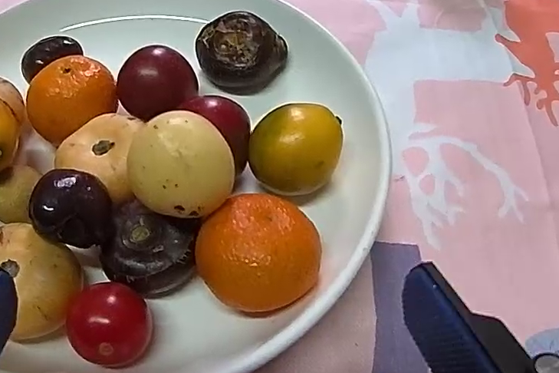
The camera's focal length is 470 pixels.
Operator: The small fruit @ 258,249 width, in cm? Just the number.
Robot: 4.2
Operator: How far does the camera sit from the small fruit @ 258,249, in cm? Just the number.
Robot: 15.4
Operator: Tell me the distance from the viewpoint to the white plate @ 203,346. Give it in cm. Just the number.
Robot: 16.1
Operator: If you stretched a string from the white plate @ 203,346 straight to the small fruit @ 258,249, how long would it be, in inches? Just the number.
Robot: 1.7
